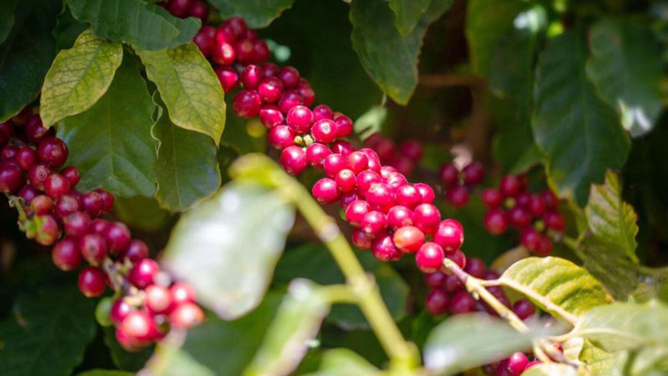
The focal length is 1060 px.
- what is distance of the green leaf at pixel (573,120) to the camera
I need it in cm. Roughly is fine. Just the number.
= 66
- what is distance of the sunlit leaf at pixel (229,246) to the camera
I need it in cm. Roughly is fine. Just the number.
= 40
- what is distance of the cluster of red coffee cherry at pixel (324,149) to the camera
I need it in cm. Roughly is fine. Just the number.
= 52
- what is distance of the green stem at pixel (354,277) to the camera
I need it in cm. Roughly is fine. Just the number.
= 42
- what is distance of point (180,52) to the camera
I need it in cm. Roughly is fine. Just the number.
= 53
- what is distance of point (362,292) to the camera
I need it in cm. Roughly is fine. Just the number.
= 42
